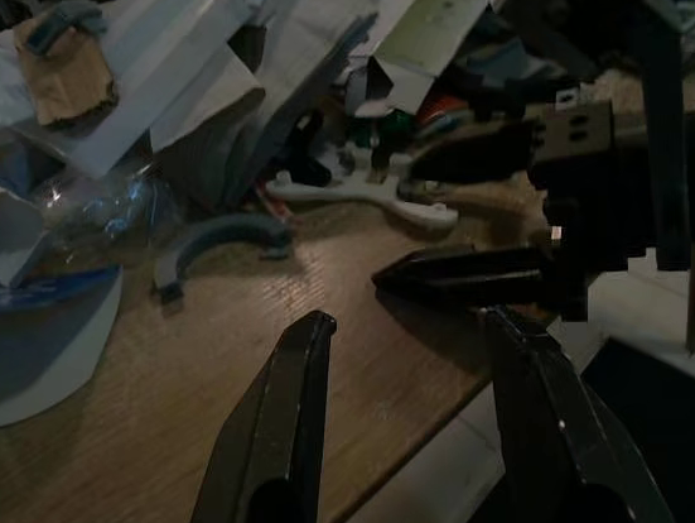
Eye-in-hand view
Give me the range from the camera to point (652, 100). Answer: I'd say 0.149 meters.
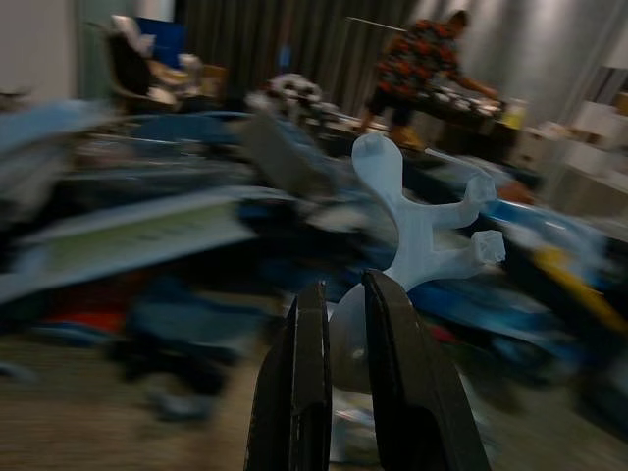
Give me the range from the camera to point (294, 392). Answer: I'd say 0.067 meters.
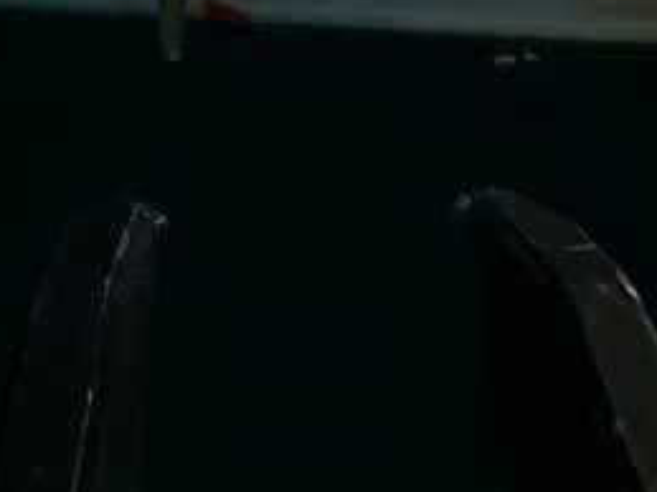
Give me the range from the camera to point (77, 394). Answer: I'd say 0.077 meters.
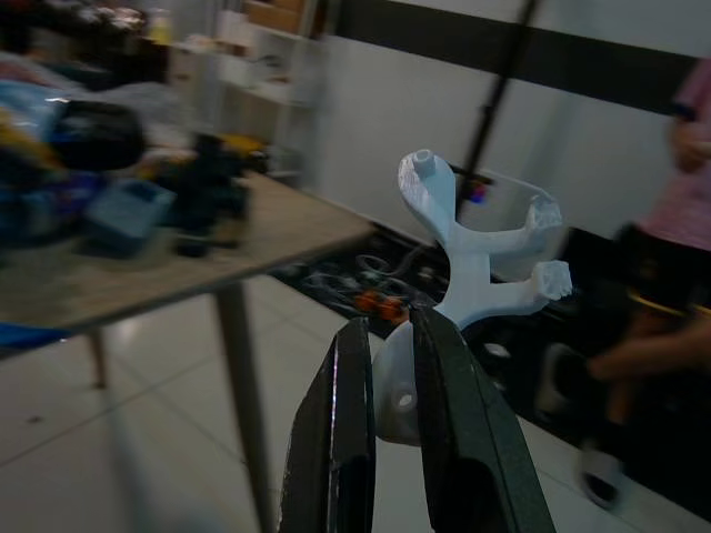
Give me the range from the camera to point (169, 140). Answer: I'd say 0.476 meters.
